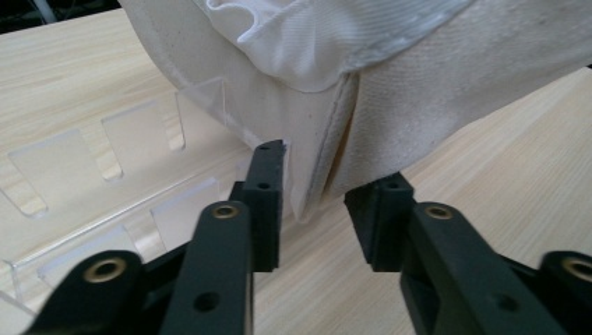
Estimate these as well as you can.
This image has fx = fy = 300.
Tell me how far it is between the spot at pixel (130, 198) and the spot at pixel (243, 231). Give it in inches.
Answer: I get 6 in.
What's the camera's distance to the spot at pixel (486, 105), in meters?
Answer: Looks like 0.10 m.
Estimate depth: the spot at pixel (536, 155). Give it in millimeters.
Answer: Close to 248 mm.
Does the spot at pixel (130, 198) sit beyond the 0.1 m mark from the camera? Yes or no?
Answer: Yes
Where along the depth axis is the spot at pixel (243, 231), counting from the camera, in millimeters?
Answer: Somewhere near 68 mm.
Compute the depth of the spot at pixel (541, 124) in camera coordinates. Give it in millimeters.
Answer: 273 mm, roughly.
